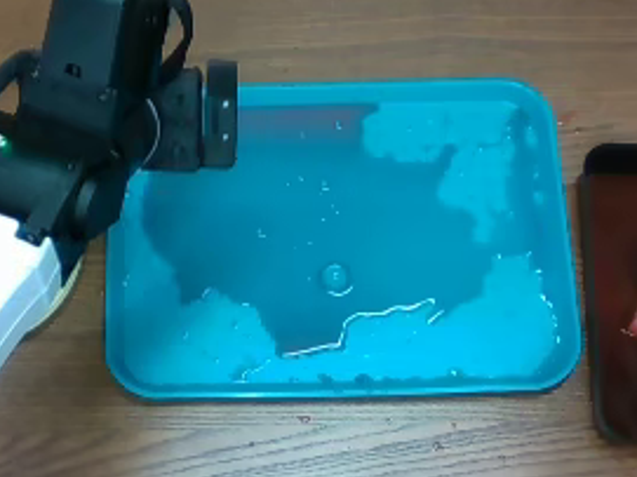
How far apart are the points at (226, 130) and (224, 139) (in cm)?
0.6
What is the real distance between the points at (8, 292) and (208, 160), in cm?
25.0
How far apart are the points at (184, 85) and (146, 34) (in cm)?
10.8
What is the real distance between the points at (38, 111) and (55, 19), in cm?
4.7
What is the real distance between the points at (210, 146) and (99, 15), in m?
0.179
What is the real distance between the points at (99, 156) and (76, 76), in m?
0.049
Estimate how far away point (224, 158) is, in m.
0.692
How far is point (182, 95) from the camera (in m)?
0.659
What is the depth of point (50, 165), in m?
0.496
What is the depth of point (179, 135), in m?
0.668
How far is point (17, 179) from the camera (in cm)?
49.2
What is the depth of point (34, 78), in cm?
54.3
